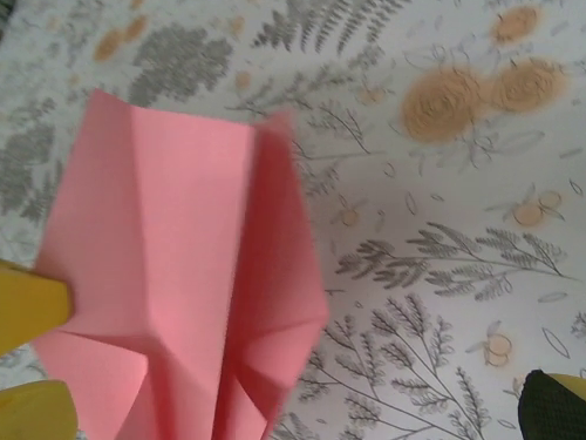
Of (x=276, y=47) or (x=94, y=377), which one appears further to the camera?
(x=276, y=47)

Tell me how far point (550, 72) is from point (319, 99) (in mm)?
131

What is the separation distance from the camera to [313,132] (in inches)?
11.36

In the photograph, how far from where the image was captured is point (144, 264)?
168 mm

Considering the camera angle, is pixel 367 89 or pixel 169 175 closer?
pixel 169 175

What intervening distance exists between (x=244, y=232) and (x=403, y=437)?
12.7cm

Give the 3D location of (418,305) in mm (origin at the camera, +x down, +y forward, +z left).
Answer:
(41, 220, -61)

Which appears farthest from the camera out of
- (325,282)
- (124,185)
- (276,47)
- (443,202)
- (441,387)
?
(276,47)

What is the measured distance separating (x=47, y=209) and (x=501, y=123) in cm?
39.2

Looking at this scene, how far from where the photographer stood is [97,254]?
0.172 m

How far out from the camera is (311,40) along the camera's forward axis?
0.316m

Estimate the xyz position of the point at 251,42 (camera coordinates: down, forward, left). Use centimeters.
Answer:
(-13.5, 34.9, 3.2)

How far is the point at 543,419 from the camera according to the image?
0.086 metres

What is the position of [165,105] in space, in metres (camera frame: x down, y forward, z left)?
(-0.095, 0.381, 0.106)

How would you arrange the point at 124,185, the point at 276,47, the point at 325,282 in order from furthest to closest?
the point at 276,47, the point at 325,282, the point at 124,185

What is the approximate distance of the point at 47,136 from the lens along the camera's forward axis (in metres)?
0.475

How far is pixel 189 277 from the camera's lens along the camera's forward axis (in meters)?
0.155

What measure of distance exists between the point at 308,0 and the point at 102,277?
10.00 inches

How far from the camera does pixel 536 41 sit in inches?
9.10

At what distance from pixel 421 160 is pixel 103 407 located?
7.36 inches

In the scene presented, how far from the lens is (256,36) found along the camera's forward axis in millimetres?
348

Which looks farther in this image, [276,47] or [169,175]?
[276,47]
